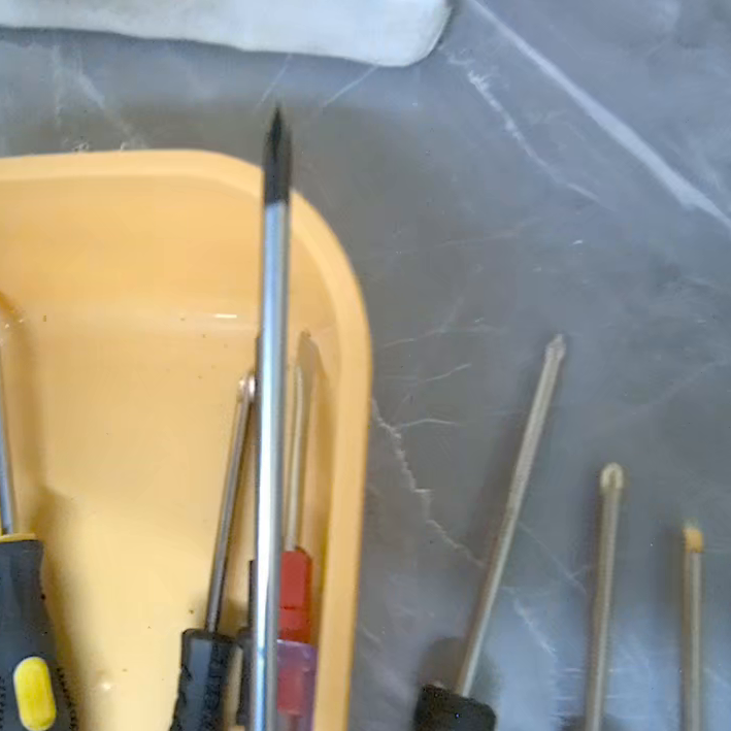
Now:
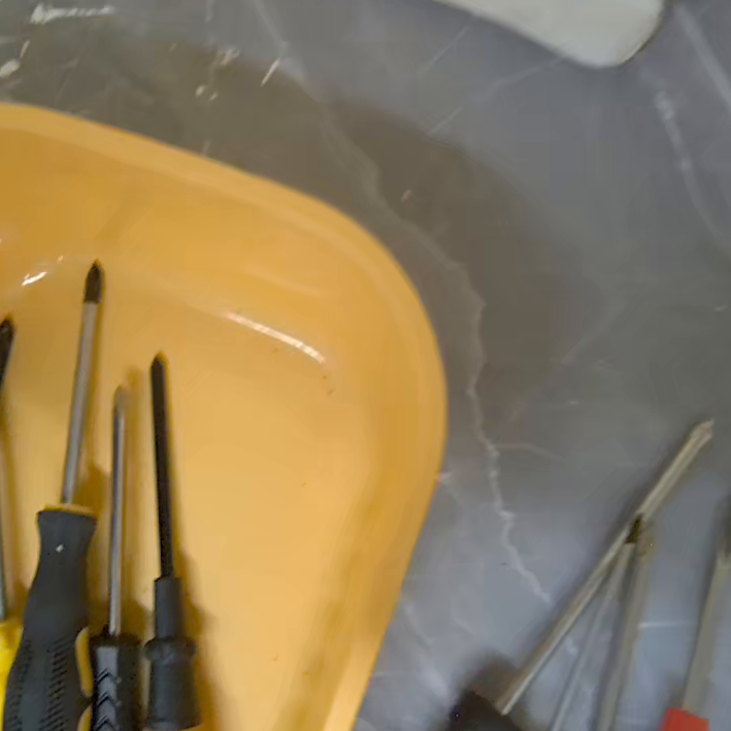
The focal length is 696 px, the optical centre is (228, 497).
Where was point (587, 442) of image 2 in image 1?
[484, 400]
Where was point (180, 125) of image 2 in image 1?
hidden
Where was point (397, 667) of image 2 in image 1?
[352, 674]
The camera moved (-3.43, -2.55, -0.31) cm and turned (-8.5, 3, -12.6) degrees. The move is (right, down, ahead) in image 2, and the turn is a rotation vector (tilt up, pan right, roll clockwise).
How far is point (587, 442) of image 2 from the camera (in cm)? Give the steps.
In image 1: (484, 400)
Lens distortion: small
Corrected for the turn = (484, 400) rotated by (8.5, -3, 12.6) degrees = (476, 351)
Parallax in x = 476 - 587 = -111 px
Pixels from centre = 476 - 228 = 248 px
Depth = (focal length * move right - pixels from centre * move ahead) / parallax = (696 * (-3.43) - 248 * (-0.31)) / (-111) = (-2387.28 - (-76.88)) / (-111) = -2310.4 / (-111) = 20.8 cm
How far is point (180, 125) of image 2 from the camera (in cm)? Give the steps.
In image 1: hidden, so can't triangulate
Depth ~ 22.7 cm
